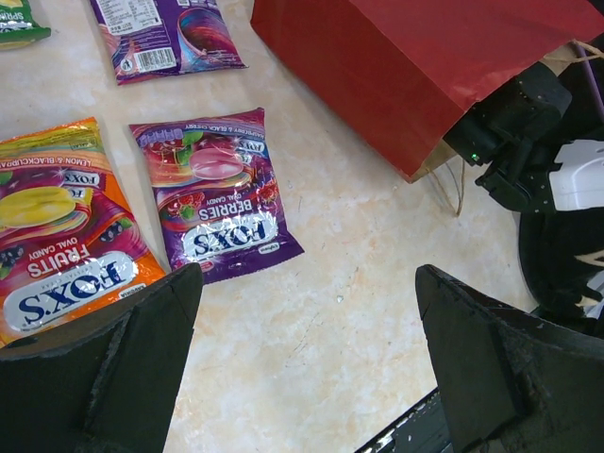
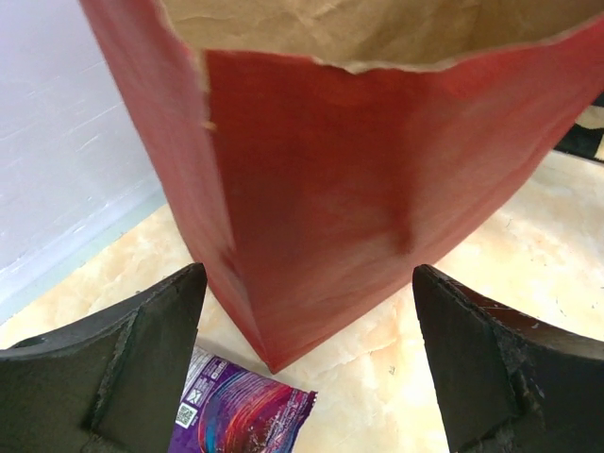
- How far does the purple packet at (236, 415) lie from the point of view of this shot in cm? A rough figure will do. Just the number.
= 24
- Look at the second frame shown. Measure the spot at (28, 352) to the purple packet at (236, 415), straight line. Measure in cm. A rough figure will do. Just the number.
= 20
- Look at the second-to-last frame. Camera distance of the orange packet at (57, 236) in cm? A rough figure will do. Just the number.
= 29
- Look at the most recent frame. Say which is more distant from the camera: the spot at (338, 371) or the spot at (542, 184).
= spot at (542, 184)
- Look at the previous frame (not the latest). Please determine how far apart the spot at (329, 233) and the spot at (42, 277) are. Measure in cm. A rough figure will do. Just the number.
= 28
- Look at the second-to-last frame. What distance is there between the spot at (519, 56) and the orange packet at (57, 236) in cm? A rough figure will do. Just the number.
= 43
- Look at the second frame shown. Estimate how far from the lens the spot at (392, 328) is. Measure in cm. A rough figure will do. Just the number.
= 30
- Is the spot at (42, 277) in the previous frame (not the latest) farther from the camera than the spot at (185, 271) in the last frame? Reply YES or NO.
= YES
